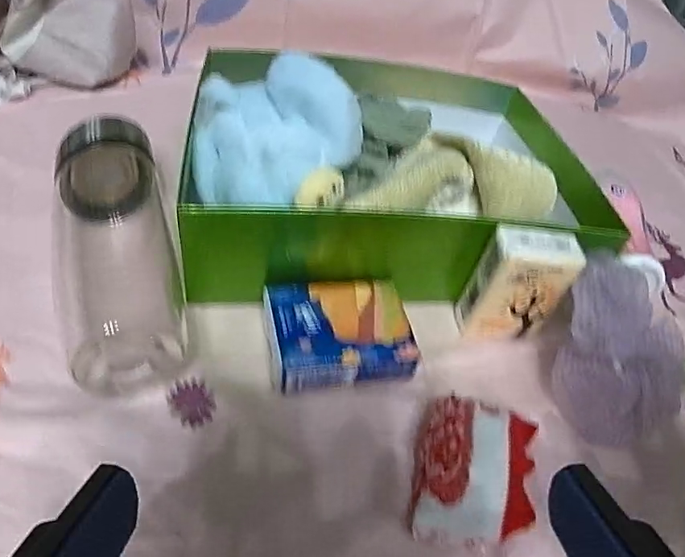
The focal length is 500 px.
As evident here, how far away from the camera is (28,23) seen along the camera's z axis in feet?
1.175

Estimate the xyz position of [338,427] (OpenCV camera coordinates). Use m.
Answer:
(-0.002, 0.072, 0.230)

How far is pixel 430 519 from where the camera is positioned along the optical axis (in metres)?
0.185

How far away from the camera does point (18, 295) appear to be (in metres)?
0.243

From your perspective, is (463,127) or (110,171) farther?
(463,127)

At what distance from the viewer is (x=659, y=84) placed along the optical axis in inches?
24.92

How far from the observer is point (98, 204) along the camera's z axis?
0.958 ft

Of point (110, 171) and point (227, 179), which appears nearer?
point (227, 179)

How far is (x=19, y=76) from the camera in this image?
382mm

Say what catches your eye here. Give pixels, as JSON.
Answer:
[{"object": "clear glass jar", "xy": [114, 278]}]

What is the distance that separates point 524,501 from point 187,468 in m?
0.149

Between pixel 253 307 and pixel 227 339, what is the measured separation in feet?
0.087

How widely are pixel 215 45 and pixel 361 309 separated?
0.412 metres

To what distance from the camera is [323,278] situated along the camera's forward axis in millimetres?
267

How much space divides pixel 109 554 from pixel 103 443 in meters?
0.133

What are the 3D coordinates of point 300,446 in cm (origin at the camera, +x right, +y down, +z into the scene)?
(-2.0, 7.8, 22.0)

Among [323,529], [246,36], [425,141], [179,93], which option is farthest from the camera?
[246,36]

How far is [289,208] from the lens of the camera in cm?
22.8
